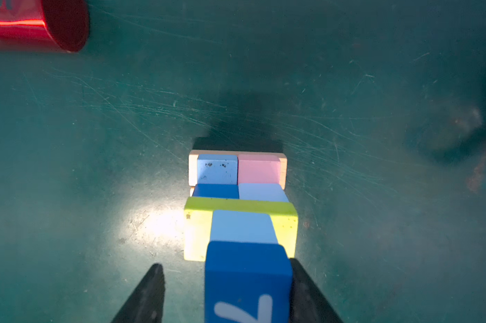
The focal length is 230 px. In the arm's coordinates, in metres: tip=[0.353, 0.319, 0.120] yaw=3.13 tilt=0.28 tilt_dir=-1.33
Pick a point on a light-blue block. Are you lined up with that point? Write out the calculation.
Light-blue block: pixel (216, 167)
Spot straight below the gripper: (215, 274)
Offset right in the image ≈ -0.004 m
Offset up in the image ≈ 0.019 m
Image right, in the arm's axes = (cos(yaw), sin(yaw)) = (cos(3.13), sin(3.13)) = (-1.000, 0.012)
Image up, in the arm's axes = (-sin(yaw), cos(yaw)) = (-0.012, -1.000)
Move = offset right × image right + offset up × image up = -0.004 × (-1.000, 0.012) + 0.019 × (-0.012, -1.000) = (0.004, -0.019) m
New position = tip + move = (0.353, 0.319) + (0.004, -0.019) = (0.357, 0.300) m
Length of the move = √(0.004² + (-0.019)²) = 0.019 m
Lined up (within 0.02 m)? 0.019 < 0.02, so yes
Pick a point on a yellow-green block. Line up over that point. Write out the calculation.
Yellow-green block: pixel (200, 206)
Spot straight below the gripper: (215, 274)
Offset right in the image ≈ -0.011 m
Offset up in the image ≈ 0.011 m
Image right, in the arm's axes = (cos(yaw), sin(yaw)) = (cos(3.13), sin(3.13)) = (-1.000, 0.012)
Image up, in the arm's axes = (-sin(yaw), cos(yaw)) = (-0.012, -1.000)
Move = offset right × image right + offset up × image up = -0.011 × (-1.000, 0.012) + 0.011 × (-0.012, -1.000) = (0.011, -0.011) m
New position = tip + move = (0.353, 0.319) + (0.011, -0.011) = (0.364, 0.308) m
Length of the move = √(0.011² + (-0.011)²) = 0.016 m
Lined up before moving (within 0.02 m)? 0.016 < 0.02, so yes
